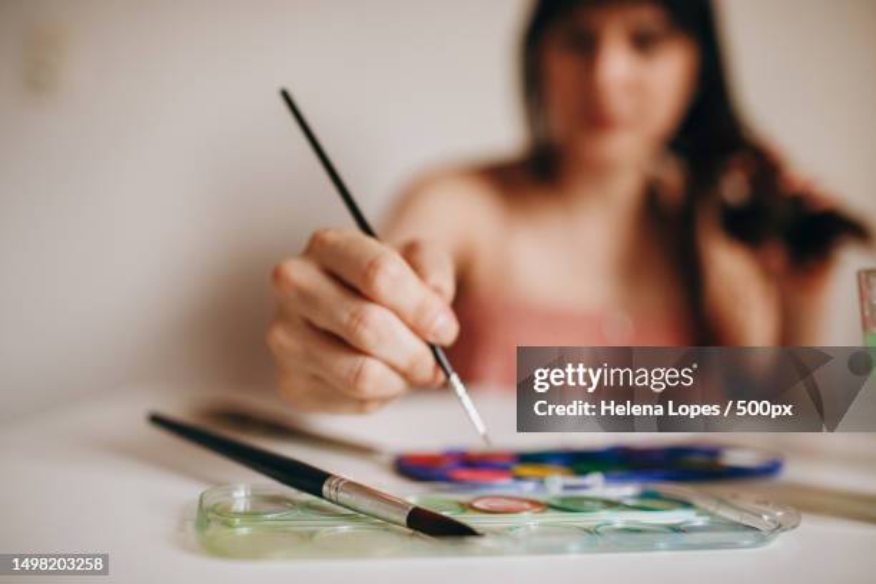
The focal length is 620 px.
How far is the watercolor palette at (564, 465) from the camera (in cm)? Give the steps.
Edges: (394, 462), (783, 462)
Actual span: about 21.5 cm
Span in the image = 783 - 394 = 389 px
Depth = focal length * actual span / span in the image = 620 * 21.5 / 389 = 34.3 cm
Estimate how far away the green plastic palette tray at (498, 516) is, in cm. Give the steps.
Edges: (195, 520), (797, 520)
Actual span: about 24.2 cm
Span in the image = 797 - 195 = 602 px
Depth = focal length * actual span / span in the image = 620 * 24.2 / 602 = 24.9 cm
